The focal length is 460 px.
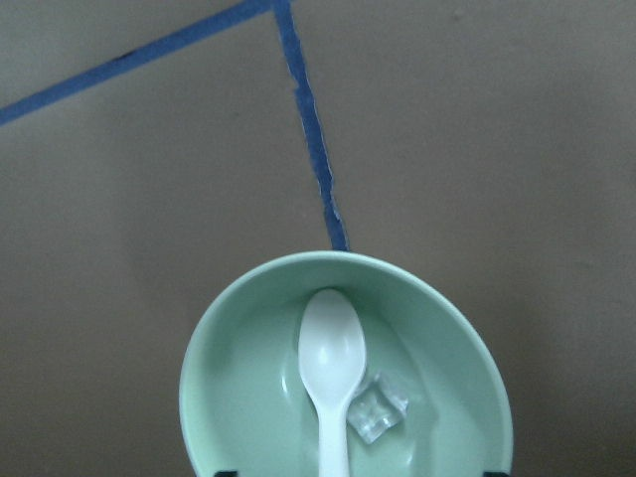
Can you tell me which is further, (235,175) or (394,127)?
(235,175)

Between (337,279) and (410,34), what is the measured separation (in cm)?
12.3

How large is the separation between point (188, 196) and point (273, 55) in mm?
90

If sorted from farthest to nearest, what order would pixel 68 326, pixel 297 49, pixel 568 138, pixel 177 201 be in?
pixel 68 326
pixel 177 201
pixel 297 49
pixel 568 138

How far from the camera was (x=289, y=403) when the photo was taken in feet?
0.771

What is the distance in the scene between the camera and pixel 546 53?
0.205 meters

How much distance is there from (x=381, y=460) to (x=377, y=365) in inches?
1.85

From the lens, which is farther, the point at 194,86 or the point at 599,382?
the point at 194,86

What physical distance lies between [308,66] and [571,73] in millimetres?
123

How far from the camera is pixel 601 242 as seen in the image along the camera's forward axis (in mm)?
205

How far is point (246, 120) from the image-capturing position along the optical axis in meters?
0.248

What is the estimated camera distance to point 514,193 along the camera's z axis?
21.3cm

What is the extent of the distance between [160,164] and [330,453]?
0.179 metres

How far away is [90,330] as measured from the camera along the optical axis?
28.8cm

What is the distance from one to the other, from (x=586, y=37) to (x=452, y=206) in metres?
0.092

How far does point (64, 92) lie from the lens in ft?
0.917

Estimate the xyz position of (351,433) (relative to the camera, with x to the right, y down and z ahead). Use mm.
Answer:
(16, 99, 230)

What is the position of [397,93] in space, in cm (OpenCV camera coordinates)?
(3.8, -7.0, 22.5)

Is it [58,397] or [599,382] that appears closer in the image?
[599,382]

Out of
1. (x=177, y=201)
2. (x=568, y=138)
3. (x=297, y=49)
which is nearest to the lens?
(x=568, y=138)

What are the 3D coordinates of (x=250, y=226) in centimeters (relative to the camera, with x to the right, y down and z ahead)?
(-3.7, -0.6, 25.2)

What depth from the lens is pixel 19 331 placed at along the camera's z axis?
11.99 inches

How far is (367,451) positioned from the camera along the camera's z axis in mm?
228
